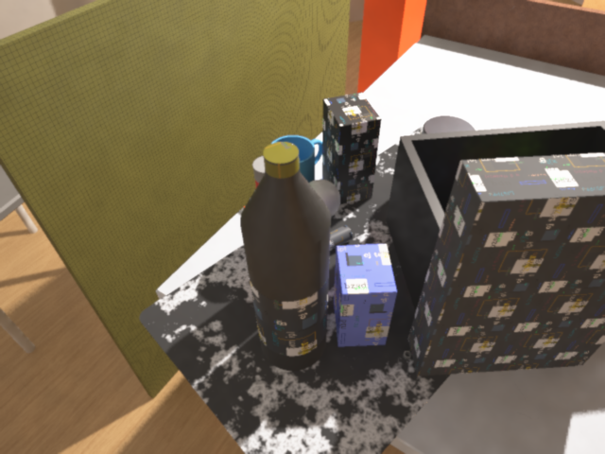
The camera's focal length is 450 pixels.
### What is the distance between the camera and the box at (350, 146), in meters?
Estimated at 0.693 metres.

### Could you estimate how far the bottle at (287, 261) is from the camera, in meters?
Its depth is about 0.411 metres.

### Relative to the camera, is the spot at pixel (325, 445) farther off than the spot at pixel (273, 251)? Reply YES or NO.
YES

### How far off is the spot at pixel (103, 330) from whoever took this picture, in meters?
Roughly 1.412 metres from the viewpoint.

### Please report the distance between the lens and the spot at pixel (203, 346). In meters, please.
Around 0.597 metres.

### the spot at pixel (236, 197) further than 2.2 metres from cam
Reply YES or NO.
NO

